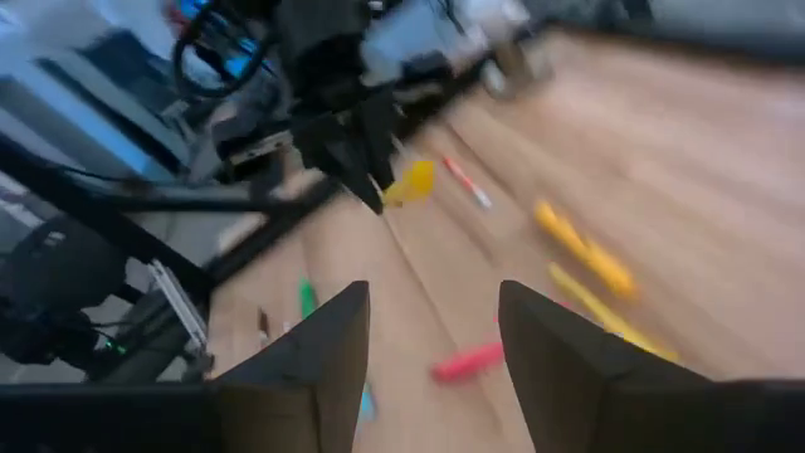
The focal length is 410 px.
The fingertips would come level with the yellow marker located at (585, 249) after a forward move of 22.4 centimetres.
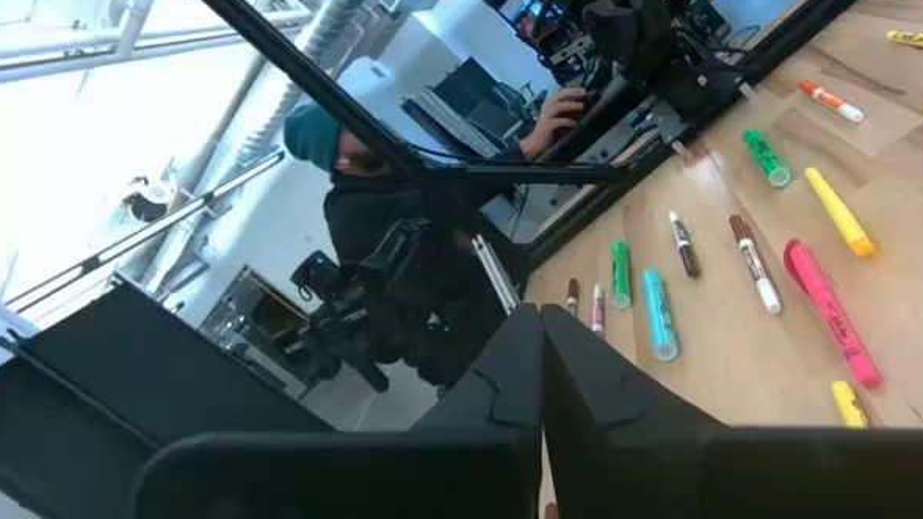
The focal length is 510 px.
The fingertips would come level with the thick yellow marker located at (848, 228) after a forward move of 21.8 centimetres.
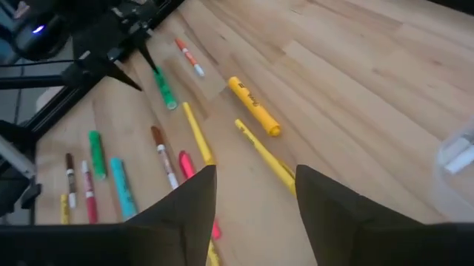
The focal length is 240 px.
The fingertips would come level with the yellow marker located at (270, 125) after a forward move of 19.3 centimetres.
